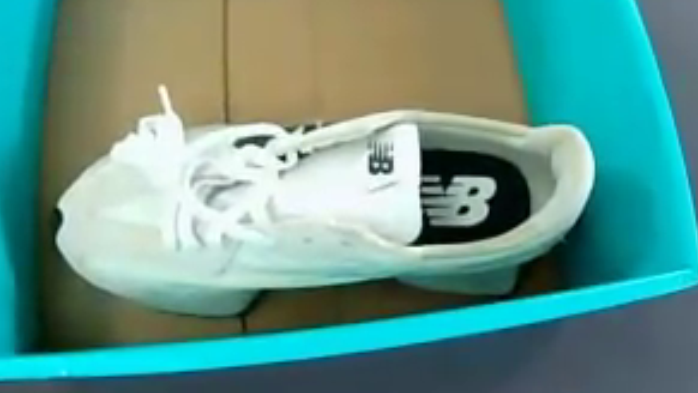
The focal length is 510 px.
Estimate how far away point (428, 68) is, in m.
0.339
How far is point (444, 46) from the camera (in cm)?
34.4
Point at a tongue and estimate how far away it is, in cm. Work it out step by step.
Pixel: (363, 185)
Opposite edges: (281, 184), (418, 184)
Size in pixels = 418 - 281 = 137 px
Actual size: about 6.1 cm
Distance from the camera = focal length * actual size / size in pixels = 510 * 6.1 / 137 = 22.7 cm
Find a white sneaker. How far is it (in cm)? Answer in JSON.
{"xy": [197, 221], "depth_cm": 22.0}
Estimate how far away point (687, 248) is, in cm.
20.4
